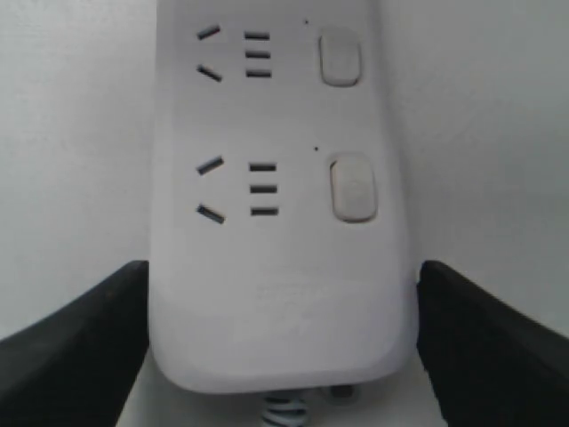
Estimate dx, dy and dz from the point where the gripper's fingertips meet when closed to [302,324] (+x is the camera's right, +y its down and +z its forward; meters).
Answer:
(0.003, 0.001, -0.009)

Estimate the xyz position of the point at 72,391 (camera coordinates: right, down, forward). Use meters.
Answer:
(-0.037, 0.035, 0.078)

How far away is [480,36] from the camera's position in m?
0.18

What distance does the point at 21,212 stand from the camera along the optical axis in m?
0.14

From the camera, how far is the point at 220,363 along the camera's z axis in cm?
10.5

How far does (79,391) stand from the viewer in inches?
3.18

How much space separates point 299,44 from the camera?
137 mm

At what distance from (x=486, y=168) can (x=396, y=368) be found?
0.09 metres

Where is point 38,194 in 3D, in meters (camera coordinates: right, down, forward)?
(-0.076, 0.000, 0.138)

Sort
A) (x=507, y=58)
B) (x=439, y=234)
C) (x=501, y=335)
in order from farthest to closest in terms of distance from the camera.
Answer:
(x=507, y=58), (x=439, y=234), (x=501, y=335)

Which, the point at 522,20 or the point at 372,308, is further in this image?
the point at 522,20

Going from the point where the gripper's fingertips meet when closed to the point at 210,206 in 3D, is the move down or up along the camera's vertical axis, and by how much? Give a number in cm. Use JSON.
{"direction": "up", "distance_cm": 2.8}

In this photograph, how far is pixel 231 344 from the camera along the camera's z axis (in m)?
0.11

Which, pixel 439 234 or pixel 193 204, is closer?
pixel 193 204

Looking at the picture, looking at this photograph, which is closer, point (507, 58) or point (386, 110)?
point (386, 110)

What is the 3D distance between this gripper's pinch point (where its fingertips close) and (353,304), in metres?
0.02

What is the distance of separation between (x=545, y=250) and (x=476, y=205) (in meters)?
0.03

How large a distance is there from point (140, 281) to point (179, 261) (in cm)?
1.0

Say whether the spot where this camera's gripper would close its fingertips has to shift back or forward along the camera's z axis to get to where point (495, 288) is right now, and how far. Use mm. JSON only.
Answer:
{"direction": "forward", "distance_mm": 32}

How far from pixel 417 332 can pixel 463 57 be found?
4.55 inches

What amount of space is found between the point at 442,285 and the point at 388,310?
0.056ft

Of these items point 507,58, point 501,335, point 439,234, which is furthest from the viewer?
point 507,58

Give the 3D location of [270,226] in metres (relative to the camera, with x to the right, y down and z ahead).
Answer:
(-0.003, 0.009, 0.118)

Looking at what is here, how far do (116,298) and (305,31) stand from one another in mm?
96

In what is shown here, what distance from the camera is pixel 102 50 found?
15.5 cm

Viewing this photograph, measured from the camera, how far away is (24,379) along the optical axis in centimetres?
6.3

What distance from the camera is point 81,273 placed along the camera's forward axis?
0.437ft
